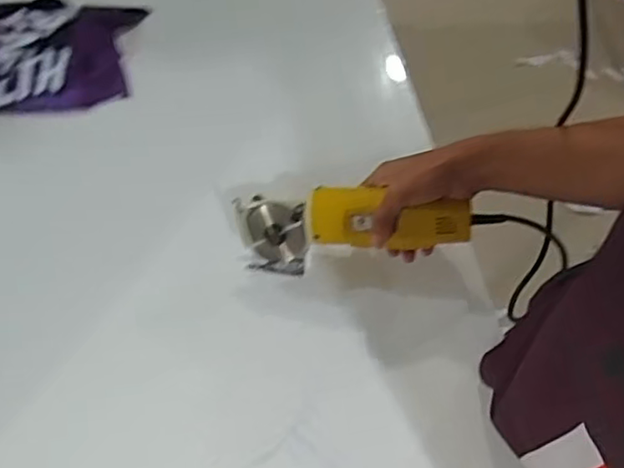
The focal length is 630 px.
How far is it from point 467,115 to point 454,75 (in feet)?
0.371

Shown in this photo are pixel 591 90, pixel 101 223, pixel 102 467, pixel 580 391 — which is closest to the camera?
pixel 580 391

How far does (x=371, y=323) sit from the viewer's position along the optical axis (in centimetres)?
67.6

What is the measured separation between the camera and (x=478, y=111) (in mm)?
1714

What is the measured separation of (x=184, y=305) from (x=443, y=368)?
288 millimetres

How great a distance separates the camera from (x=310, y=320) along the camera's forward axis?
681 mm

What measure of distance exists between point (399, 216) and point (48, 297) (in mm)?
391

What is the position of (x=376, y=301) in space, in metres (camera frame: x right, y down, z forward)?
(0.071, 0.074, 0.685)

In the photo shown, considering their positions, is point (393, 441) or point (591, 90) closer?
point (393, 441)

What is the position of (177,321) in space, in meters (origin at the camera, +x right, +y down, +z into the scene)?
(-0.144, 0.095, 0.685)

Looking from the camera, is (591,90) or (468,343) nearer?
(468,343)

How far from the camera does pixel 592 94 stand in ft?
5.878

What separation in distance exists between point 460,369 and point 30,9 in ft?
2.472

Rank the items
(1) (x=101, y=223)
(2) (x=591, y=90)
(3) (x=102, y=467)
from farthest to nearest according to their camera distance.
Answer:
(2) (x=591, y=90)
(1) (x=101, y=223)
(3) (x=102, y=467)

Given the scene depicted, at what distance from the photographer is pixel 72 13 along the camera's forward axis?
0.889 metres

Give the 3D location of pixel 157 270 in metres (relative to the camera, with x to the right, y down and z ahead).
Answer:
(-0.172, 0.042, 0.719)

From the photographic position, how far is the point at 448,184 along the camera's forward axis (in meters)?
0.603

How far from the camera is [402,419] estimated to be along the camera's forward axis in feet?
2.126

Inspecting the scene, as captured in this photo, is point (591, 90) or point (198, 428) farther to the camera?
point (591, 90)

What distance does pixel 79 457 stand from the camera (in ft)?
2.065

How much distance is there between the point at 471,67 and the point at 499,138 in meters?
1.241

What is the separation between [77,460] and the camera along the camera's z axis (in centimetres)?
62.8

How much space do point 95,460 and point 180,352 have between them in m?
0.131
